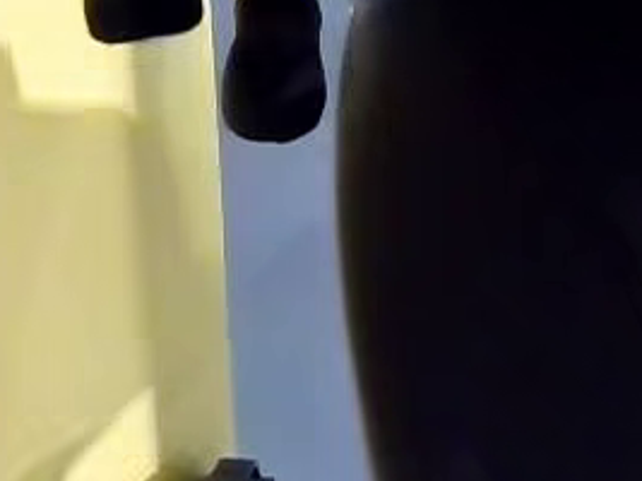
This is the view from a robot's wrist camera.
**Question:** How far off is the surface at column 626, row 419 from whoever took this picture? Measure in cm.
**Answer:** 6.7 centimeters.

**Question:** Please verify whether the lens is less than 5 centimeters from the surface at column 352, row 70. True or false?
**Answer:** False.

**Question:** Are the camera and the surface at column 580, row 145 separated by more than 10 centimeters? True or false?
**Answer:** False.

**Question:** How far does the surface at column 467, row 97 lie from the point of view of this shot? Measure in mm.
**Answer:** 74 millimeters.

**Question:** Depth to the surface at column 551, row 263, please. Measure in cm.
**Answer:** 7.1 centimeters.

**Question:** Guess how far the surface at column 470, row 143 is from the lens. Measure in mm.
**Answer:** 74 millimeters.

